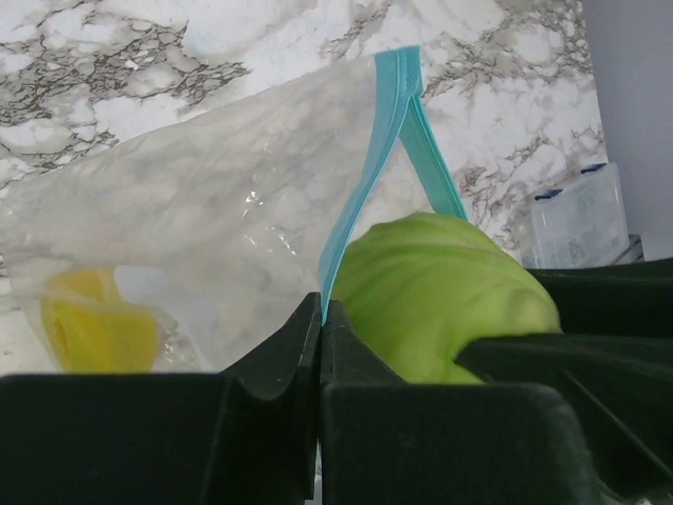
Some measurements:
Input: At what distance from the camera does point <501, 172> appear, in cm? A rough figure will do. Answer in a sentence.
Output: Looking through the camera, point <501, 172> is about 52 cm away.
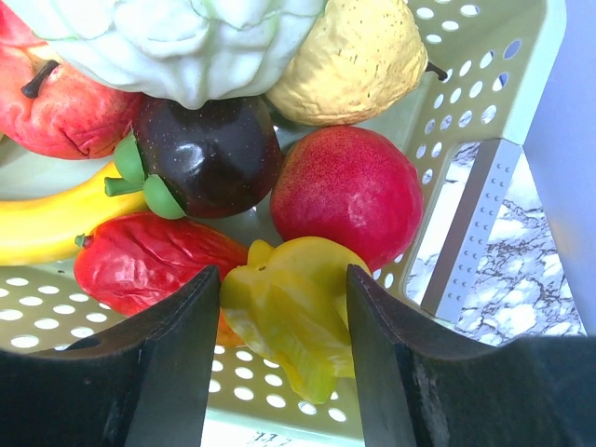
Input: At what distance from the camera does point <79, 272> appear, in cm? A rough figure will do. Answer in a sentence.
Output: Looking through the camera, point <79, 272> is about 16 cm away.
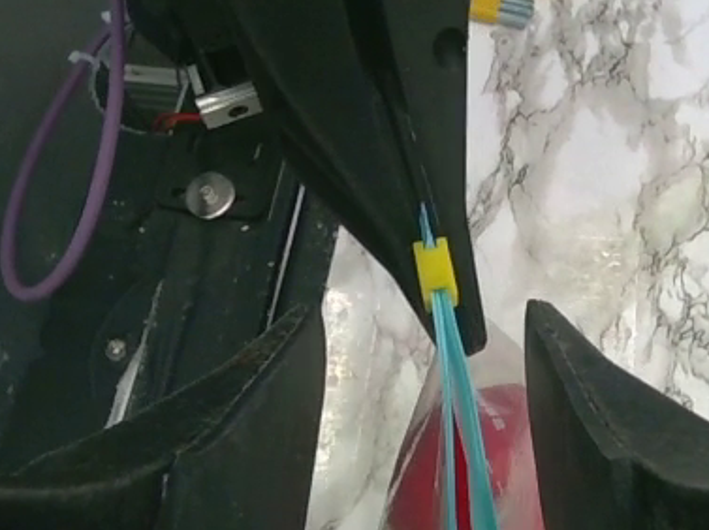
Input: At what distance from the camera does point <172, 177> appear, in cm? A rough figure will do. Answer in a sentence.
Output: Looking through the camera, point <172, 177> is about 46 cm away.
